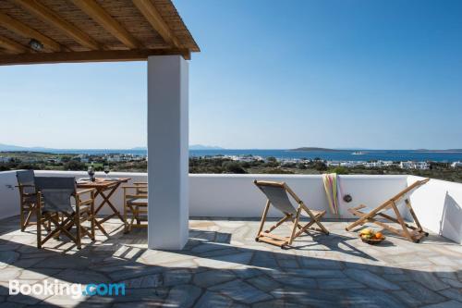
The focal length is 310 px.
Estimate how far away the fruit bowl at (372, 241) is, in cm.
423.4
